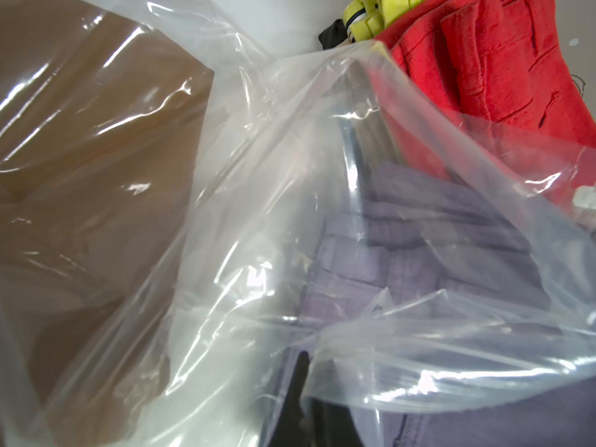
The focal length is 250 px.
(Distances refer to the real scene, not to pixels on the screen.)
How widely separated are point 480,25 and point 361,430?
23.5cm

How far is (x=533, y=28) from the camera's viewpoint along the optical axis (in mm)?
218

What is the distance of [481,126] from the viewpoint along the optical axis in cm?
17.8

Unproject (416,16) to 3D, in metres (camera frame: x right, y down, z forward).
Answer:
(0.096, -0.157, 0.194)

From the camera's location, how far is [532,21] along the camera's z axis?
0.714 ft

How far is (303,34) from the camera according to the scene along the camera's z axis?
0.299 metres

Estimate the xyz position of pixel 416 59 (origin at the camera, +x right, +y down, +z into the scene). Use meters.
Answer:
(0.087, -0.113, 0.178)

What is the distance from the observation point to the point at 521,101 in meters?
0.166

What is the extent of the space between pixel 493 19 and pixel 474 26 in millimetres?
12

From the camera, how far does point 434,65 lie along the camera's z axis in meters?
0.182

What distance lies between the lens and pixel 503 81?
16.3 cm

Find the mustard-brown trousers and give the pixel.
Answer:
(71, 174)

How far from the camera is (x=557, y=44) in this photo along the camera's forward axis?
0.237 m

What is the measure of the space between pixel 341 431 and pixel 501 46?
22.4 centimetres
